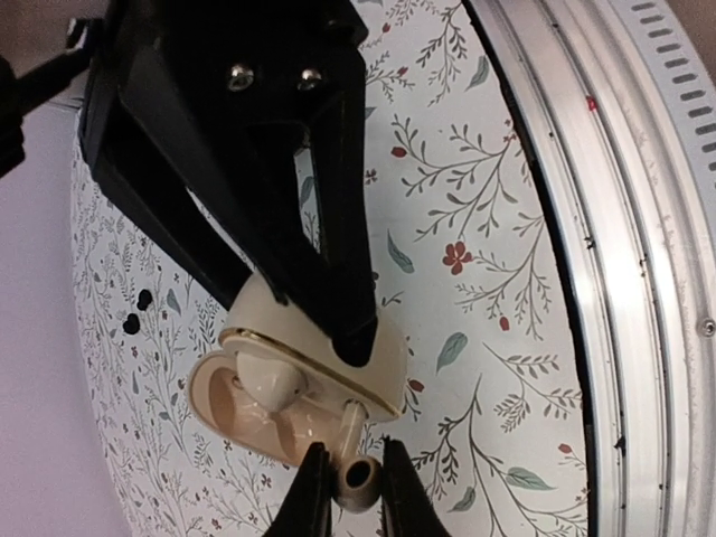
Prompt: Find the depth of the point at [237, 84]. Measure in inches. Tell me briefly.
Response: Somewhere near 2.9 in.

Prompt: How far does the point at [464, 224] lie from the point of view of this shot? Measure in inches. Tell me briefly.
Response: 8.8 in.

Prompt: In this picture, how far from the camera is the point at [163, 257]? Measure in inches. Answer in a sentence.
Response: I'd say 15.2 in.

Prompt: Nearer to camera: the point at [87, 403], or the point at [671, 234]? Tell me briefly.
Response: the point at [671, 234]

Prompt: How far does the point at [578, 152] lie from the point of view of this shot? Measure in inches. Tell me briefly.
Response: Looks like 7.4 in.

Prompt: Please give distance of the point at [316, 39] from the point at [671, 234]. Measure in inches. Tell me briefly.
Response: Estimated: 7.9 in.

Prompt: Work out how far the point at [316, 39] is from the camera's viewpoint. Measure in inches. Tell me briefly.
Response: Somewhere near 3.5 in.

